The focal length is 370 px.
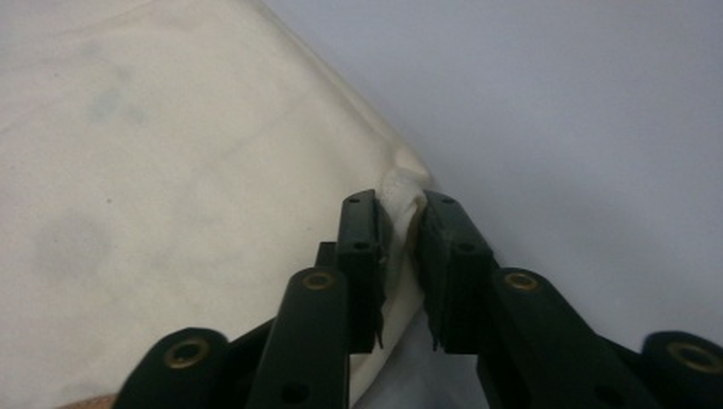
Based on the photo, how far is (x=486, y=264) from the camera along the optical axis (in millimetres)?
70

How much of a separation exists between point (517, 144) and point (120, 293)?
0.131 m

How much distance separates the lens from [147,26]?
0.497 ft

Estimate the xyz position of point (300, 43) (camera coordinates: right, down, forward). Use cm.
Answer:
(-2.3, -6.3, 14.4)

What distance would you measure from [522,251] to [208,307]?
0.092 m

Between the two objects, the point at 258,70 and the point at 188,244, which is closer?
the point at 188,244

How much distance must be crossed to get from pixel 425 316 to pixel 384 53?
100 millimetres

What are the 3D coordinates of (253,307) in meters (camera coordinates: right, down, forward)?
(-0.029, 0.028, 0.100)

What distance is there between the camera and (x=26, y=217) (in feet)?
0.388

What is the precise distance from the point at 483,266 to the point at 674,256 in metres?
0.077

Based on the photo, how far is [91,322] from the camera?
10.5 cm

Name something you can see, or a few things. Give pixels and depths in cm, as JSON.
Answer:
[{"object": "cloth", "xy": [171, 171], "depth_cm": 12.3}]

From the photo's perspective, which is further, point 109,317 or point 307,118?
point 307,118

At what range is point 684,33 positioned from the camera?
0.139m

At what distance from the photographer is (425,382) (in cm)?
9.6

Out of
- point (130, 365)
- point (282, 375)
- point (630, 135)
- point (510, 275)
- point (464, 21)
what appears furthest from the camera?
point (464, 21)

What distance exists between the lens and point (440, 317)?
7.5 cm

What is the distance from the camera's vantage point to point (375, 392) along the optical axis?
0.299ft
